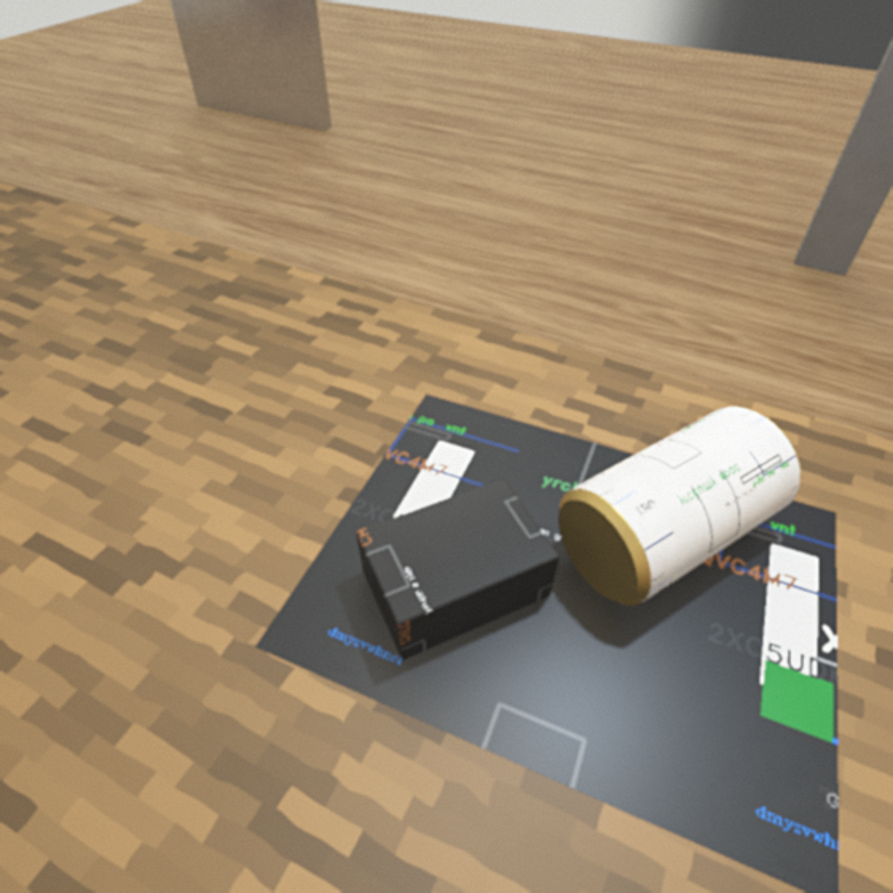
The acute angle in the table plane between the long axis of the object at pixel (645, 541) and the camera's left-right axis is 33°.
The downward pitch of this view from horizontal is 46°.
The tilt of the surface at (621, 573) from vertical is 0°.
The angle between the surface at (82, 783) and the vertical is 90°.
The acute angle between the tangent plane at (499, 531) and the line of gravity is 90°.
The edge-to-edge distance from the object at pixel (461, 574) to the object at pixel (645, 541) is 0.7 in.
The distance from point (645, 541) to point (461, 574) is 3.5 in.
